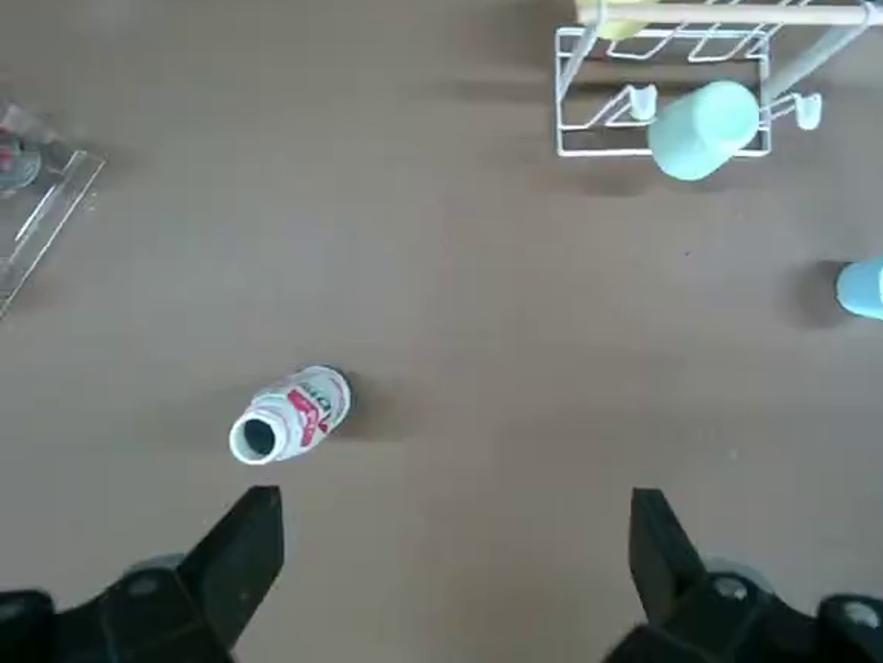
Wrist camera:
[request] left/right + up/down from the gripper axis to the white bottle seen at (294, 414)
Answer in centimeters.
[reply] left: 14.8, then down: 7.1
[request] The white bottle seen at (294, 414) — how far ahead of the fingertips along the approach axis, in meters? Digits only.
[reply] 0.288
